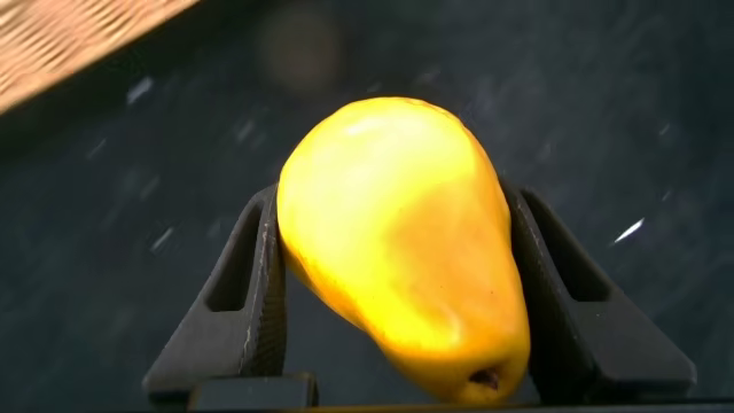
[request] What's the camera's distance to the pear at x=400, y=252?
[reply] 3.1 inches
[request] please estimate depth for the point at x=337, y=208
[reply] 3.5 inches
[request] which of the point at x=522, y=333 and the point at x=208, y=191 does the camera see from farther away
[reply] the point at x=208, y=191
[request] In this image, is the point at x=139, y=351 over 19 inches away from the camera?
[reply] no
